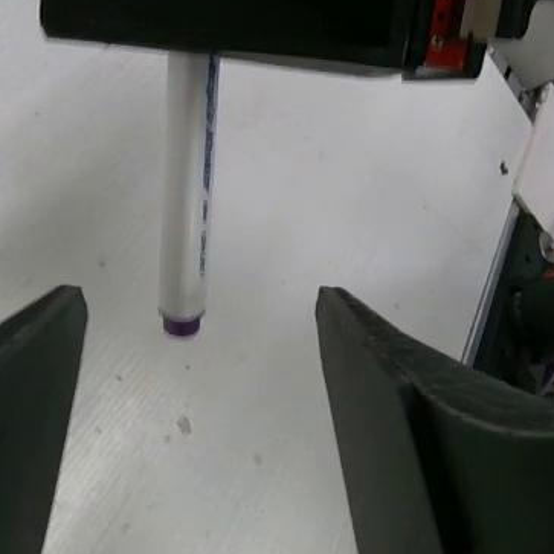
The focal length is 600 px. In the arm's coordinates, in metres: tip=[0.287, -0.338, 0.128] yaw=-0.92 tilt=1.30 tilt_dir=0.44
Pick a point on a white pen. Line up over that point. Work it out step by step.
White pen: at (193, 72)
Where the gripper would land: (187, 302)
Offset right in the picture ≈ -0.016 m
Offset up in the picture ≈ 0.048 m
Picture right, in the arm's axes = (cos(yaw), sin(yaw)) = (cos(-0.92), sin(-0.92)) = (0.606, -0.796)
Picture up, in the arm's axes = (-sin(yaw), cos(yaw)) = (0.796, 0.606)
Move = offset right · picture right + offset up · picture up = -0.016 · (0.606, -0.796) + 0.048 · (0.796, 0.606) = (0.029, 0.042) m
Target = tip + move = (0.287, -0.338) + (0.029, 0.042) = (0.316, -0.296) m
Distance to move = √(0.029² + 0.042²) = 0.051 m
Already lined up (within 0.02 m)? 0.051 ≥ 0.02, so no
